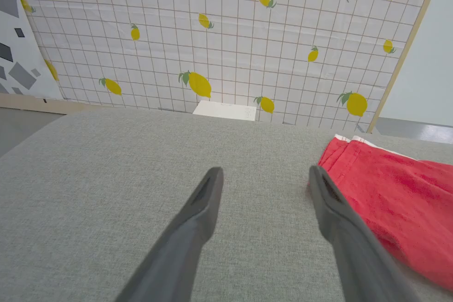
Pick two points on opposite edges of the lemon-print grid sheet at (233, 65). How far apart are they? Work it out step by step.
True size ≈ 124.7 cm
Edge pixels: (53, 65), (400, 65)
Size in pixels = 400 - 53 = 347 px
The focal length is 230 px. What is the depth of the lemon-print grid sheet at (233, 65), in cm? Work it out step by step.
Distance from the camera = focal length · true size / size in pixels = 230 · 124.7 / 347 = 82.7 cm
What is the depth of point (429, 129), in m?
1.088
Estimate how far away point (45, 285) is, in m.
0.153
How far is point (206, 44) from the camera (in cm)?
74.4
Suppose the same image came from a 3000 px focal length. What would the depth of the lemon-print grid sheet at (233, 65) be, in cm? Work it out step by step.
Distance from the camera = focal length · true size / size in pixels = 3000 · 124.7 / 347 = 1078.1 cm
